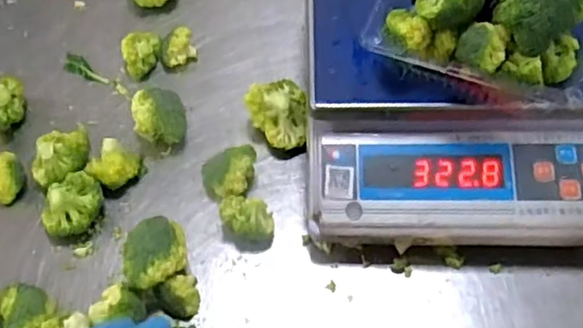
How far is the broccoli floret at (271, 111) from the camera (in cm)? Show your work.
Edges: (282, 79), (282, 152)
True size ≈ 7.7 cm
Size in the image = 152 − 79 = 73 px
Focal length ≈ 630 px
Distance = focal length × true size / size in the image = 630 × 7.7 / 73 = 66.5 cm
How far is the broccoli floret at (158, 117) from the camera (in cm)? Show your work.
Edges: (158, 87), (159, 146)
True size ≈ 6.1 cm
Size in the image = √((159 − 158)² + (146 − 87)²) = 59 px
Distance = focal length × true size / size in the image = 630 × 6.1 / 59 = 65.1 cm
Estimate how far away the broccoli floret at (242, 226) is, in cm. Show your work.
Edges: (220, 221), (274, 221)
True size ≈ 5.1 cm
Size in the image = 274 − 220 = 54 px
Distance = focal length × true size / size in the image = 630 × 5.1 / 54 = 59.5 cm
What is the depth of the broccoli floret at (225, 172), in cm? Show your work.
Edges: (229, 147), (228, 197)
True size ≈ 4.9 cm
Size in the image = √((229 − 228)² + (197 − 147)²) = 50 px
Distance = focal length × true size / size in the image = 630 × 4.9 / 50 = 61.7 cm
